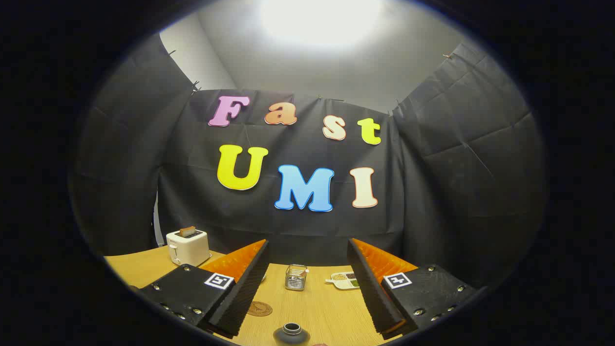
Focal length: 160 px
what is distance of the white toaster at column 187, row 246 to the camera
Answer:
445 mm
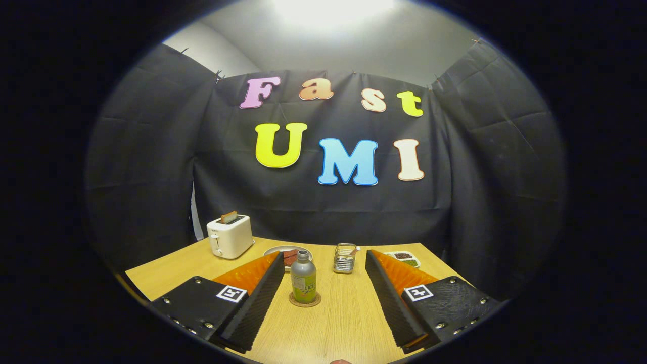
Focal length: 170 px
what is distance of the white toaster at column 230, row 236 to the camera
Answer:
543 mm
